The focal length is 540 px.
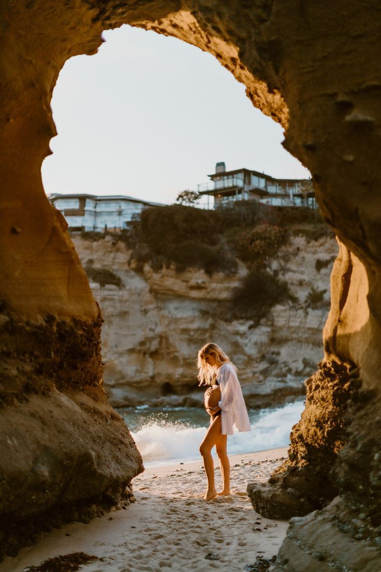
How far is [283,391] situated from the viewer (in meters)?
22.0

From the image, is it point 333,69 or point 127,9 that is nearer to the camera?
point 333,69

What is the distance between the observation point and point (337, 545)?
331cm

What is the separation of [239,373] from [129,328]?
16.9 feet

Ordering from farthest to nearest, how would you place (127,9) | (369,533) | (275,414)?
(275,414) → (127,9) → (369,533)

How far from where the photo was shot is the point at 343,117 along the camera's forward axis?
3.58 metres

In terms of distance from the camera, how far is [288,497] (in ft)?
16.2

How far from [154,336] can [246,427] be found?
1794 centimetres

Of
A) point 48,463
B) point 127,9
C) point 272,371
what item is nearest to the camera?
point 48,463

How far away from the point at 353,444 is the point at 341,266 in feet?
6.56

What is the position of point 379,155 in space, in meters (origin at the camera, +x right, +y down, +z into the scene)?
(1.20, -0.83, 3.47)

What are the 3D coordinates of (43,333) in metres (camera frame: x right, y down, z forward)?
(-1.36, 0.44, 5.01)

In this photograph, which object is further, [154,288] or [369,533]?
[154,288]

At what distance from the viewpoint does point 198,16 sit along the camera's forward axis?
4.75 meters

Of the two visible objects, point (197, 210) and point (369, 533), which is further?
point (197, 210)

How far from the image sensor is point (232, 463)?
8.84 meters

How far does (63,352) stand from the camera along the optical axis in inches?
209

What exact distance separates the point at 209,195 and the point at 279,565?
35.5 meters

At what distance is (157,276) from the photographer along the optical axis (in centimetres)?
2392

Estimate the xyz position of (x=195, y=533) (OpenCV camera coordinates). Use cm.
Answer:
(5, 208, 459)

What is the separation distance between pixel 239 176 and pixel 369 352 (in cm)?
3464

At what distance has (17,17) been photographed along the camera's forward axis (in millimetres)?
4922

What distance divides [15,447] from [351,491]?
239 cm
